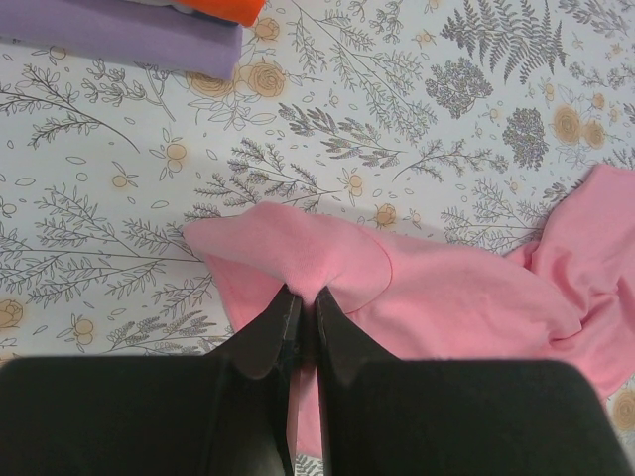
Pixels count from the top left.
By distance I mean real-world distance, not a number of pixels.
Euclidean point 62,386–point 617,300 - 49.9 cm
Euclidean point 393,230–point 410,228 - 1.7 cm
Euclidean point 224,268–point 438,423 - 24.2 cm
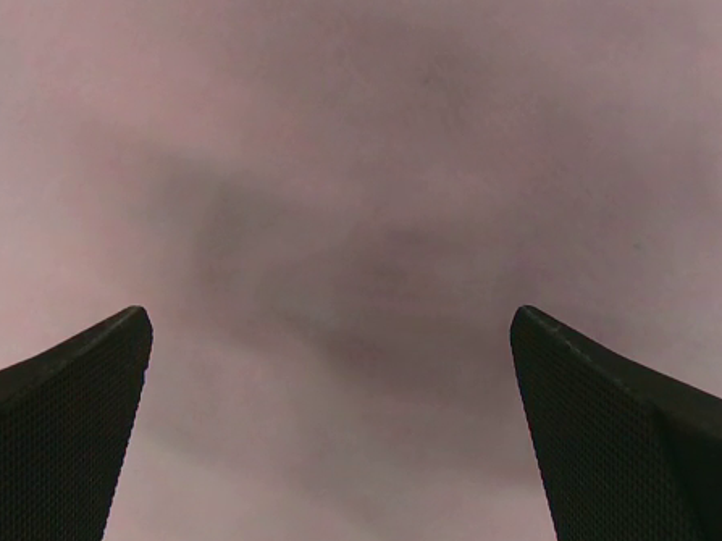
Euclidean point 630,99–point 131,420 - 12.9 cm
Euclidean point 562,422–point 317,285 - 7.3 cm
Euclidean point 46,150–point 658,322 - 16.5 cm
